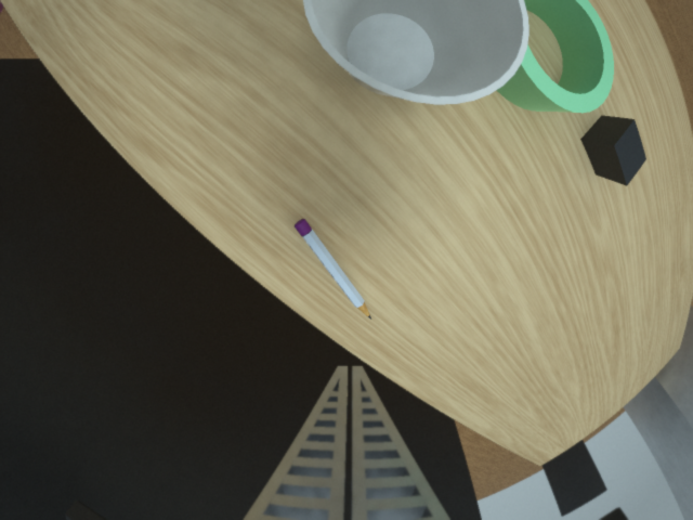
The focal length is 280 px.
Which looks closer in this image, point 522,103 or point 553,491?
point 522,103

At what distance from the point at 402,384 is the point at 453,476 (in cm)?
62.6

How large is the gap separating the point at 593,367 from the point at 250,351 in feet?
1.92

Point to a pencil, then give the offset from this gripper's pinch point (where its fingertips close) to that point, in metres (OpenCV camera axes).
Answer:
(330,264), offset (-0.013, -0.039, 0.105)

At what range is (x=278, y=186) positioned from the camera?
0.19m

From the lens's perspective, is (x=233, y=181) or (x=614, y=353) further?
(x=614, y=353)

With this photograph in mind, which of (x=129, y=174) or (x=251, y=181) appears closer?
(x=251, y=181)

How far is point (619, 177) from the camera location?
145 millimetres

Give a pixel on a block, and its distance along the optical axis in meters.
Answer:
(614, 148), 0.131 meters

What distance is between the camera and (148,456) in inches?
7.88

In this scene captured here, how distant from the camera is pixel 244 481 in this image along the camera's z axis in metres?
0.26

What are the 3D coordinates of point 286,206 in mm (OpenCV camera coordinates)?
(-43, -39, 196)

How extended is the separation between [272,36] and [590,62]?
0.23 metres

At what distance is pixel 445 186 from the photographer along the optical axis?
190 mm

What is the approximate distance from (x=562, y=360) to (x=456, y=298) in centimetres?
22.7

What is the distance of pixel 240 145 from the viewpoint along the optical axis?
17.5cm

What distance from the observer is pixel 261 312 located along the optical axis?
0.54 m

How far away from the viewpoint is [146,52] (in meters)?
0.14

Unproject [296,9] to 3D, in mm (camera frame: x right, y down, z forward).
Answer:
(-34, -168, 132)

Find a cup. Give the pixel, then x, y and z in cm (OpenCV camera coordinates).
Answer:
(423, 44), at (5.1, -14.1, 14.1)
